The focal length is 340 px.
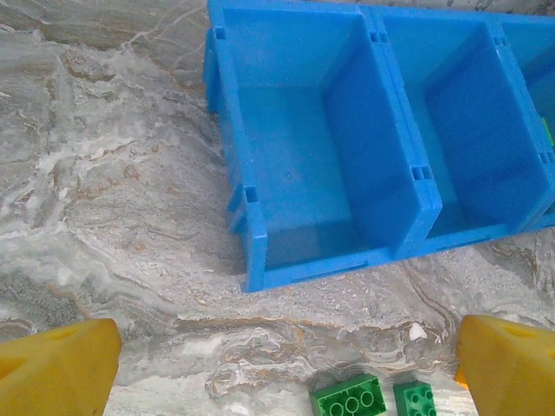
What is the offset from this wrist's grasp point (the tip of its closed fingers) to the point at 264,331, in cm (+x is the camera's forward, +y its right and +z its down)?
(23.3, -1.7, 8.3)

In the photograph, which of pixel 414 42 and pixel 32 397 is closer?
pixel 32 397

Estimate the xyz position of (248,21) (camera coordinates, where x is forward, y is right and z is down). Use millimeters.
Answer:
(296, -29, -164)

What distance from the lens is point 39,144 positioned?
316 millimetres

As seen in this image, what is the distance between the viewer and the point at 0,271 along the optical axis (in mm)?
282

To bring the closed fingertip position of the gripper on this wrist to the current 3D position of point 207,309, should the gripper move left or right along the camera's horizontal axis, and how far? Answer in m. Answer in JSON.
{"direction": "left", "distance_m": 0.071}

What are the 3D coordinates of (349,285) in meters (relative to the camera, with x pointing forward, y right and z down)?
(0.361, 0.072, 0.082)

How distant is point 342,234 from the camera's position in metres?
0.372

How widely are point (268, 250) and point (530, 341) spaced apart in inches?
11.07

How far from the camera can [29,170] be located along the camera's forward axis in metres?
0.308

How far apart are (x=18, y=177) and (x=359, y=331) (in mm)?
357

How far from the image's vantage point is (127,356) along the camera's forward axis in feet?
0.952

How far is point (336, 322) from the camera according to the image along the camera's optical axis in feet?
1.139

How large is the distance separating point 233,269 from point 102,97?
0.219 meters

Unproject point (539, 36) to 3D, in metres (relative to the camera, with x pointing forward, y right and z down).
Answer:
(0.406, 0.311, -0.207)

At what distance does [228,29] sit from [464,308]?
38.8 cm

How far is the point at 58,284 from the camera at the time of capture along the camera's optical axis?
0.291 meters

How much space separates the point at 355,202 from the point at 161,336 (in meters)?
0.232

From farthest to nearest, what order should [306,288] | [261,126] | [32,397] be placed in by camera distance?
[261,126]
[306,288]
[32,397]

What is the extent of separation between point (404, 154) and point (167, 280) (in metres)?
0.239

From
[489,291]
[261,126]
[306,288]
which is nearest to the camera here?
[306,288]

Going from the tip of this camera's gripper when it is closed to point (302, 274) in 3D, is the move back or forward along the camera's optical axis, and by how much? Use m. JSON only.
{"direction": "forward", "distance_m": 0.208}

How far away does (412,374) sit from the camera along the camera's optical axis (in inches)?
13.92

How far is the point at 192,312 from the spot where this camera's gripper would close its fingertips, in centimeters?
24.3

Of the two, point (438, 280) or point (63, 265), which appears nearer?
point (63, 265)

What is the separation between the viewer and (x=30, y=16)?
1.135ft
